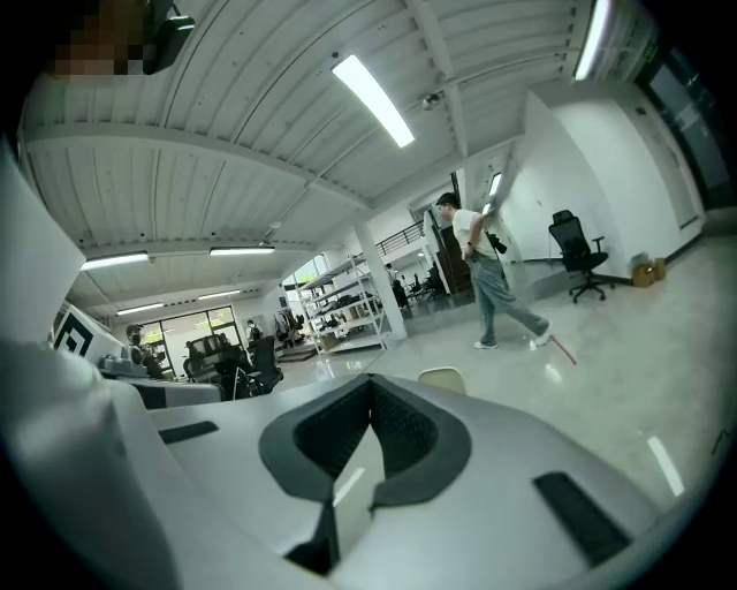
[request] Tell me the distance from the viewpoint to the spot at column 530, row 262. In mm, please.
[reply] ~3993 mm.
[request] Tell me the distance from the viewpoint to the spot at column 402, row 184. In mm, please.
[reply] ~2948 mm.
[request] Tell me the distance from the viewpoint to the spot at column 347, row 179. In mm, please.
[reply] ~2472 mm.
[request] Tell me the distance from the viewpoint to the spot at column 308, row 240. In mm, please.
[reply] ~4079 mm.
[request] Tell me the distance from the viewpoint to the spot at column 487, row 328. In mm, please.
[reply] ~1633 mm.
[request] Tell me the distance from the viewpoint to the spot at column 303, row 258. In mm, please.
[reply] ~4664 mm.
